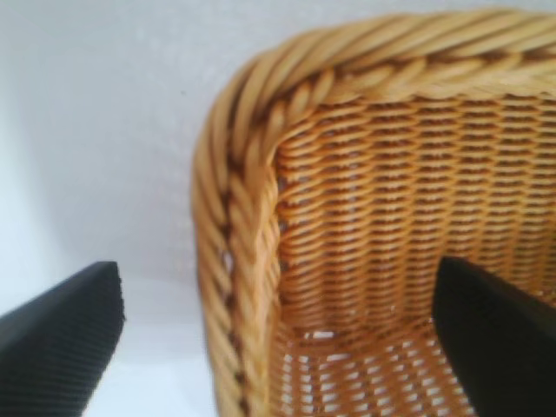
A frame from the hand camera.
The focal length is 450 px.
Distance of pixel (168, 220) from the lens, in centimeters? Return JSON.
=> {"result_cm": 20.9}
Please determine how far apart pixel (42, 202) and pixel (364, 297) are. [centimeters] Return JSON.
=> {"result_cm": 16.2}
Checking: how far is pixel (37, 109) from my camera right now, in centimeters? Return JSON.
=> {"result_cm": 17.7}
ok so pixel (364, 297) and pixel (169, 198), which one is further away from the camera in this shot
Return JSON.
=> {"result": "pixel (364, 297)"}
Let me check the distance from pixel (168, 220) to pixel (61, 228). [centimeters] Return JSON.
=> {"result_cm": 4.5}
